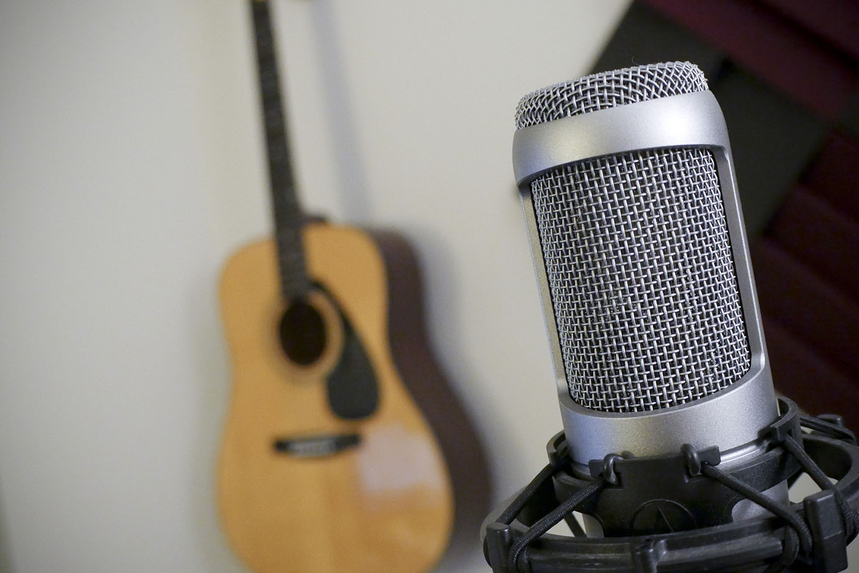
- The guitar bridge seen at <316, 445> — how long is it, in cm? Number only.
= 13.8
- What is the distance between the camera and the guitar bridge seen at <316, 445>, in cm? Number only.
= 180.9
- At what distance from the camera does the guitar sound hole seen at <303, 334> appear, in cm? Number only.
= 187.4
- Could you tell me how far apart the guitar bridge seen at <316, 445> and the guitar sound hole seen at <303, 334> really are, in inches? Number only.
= 7.5
